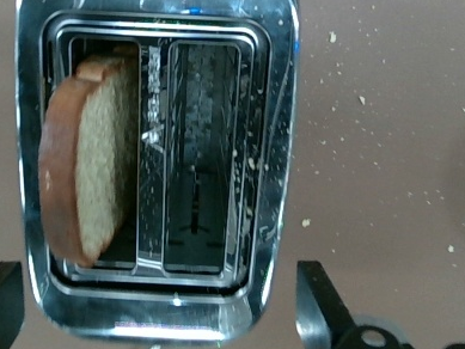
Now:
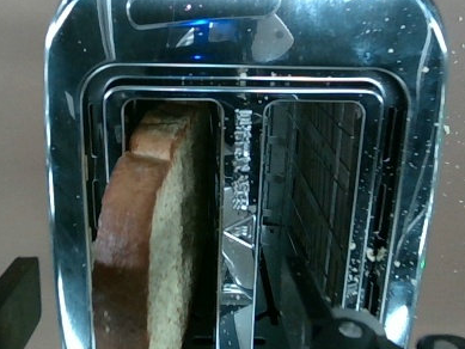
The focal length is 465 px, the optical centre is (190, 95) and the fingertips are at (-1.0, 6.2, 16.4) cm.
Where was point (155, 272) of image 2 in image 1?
[85, 154]
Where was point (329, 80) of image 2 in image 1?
[218, 30]
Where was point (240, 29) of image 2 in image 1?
out of view
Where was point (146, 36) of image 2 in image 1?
out of view
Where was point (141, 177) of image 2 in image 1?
[77, 86]
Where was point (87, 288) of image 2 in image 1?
[38, 172]
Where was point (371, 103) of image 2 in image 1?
[243, 45]
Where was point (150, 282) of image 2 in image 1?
[78, 159]
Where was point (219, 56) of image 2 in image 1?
[138, 7]
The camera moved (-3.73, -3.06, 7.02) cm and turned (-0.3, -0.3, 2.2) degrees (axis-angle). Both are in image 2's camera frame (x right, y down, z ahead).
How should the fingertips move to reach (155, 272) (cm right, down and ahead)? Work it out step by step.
Match in image 1: (85, 154)
Lens distortion: small
With the camera's turn undone = (85, 154) rotated by (0.3, 0.3, -2.2) degrees = (90, 155)
Parallax in y = 155 - 272 = -117 px
Pixels from centre = 155 - 95 = 60 px
Depth = (focal length * move down - pixels from centre * move ahead) / parallax = (465 * (-3.06) - 60 * 7.02) / (-117) = (-1422.9 - 421.2) / (-117) = -1844.1 / (-117) = 15.8 cm
Right of the camera = (x - centre x) * depth / focal length = (155 - 190) * 15.8 / 465 = -1.2 cm
Down from the camera = (y - centre y) * depth / focal length = (272 - 95) * 15.8 / 465 = 6.0 cm
Offset = (right, down, depth) - fingertips = (-1.2, 6.0, 15.8) - (-1.0, 6.2, 16.4) = (-0.2, -0.2, -0.6) cm
Is that point where the fingertips would close? yes
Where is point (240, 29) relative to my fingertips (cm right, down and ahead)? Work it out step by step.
Match in image 1: out of view, so can't triangulate
Depth by eye: about 15.9 cm
Right of the camera = (x - centre x) * depth / focal length = (240 - 190) * 15.9 / 465 = 1.7 cm
Down from the camera = (y - centre y) * depth / focal length = (29 - 95) * 15.9 / 465 = -2.3 cm
Offset = (right, down, depth) - fingertips = (1.7, -2.3, 15.9) - (-1.0, 6.2, 16.4) = (2.7, -8.5, -0.5) cm
Is that point where the fingertips would close? no
